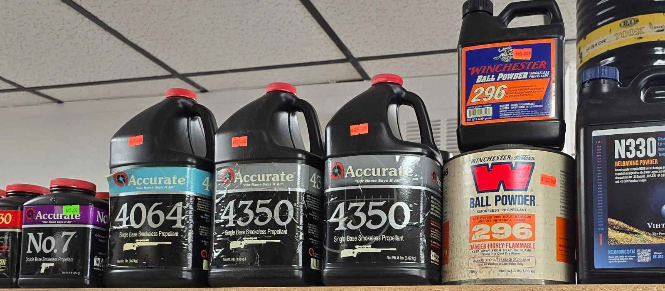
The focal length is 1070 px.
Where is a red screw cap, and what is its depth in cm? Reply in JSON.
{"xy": [73, 184], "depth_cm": 147.5}
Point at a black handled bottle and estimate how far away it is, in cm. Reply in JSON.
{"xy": [382, 193], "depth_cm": 127.2}
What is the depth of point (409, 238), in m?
1.259
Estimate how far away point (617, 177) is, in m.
1.185
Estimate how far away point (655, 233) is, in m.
1.163
